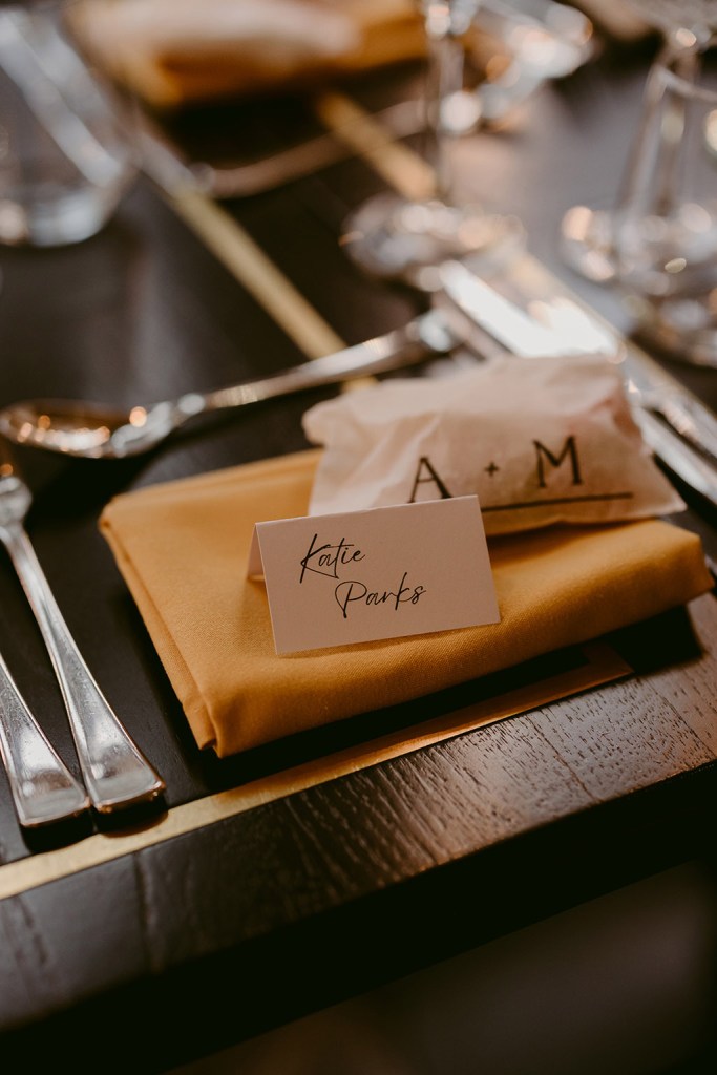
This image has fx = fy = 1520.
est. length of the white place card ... 90 mm
